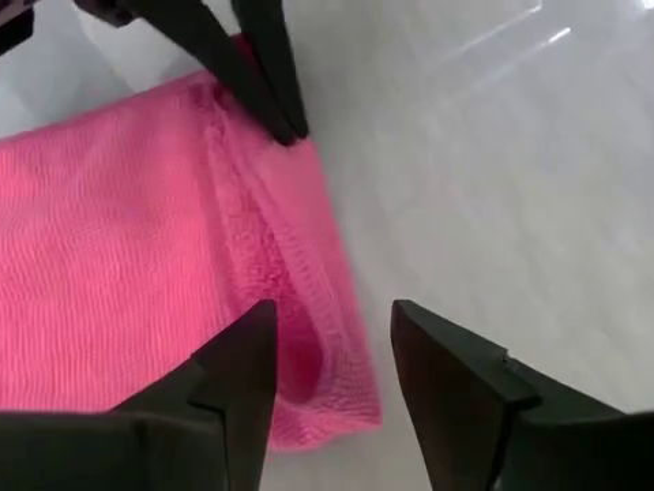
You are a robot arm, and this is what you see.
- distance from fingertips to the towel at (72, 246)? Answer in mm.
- ~105 mm
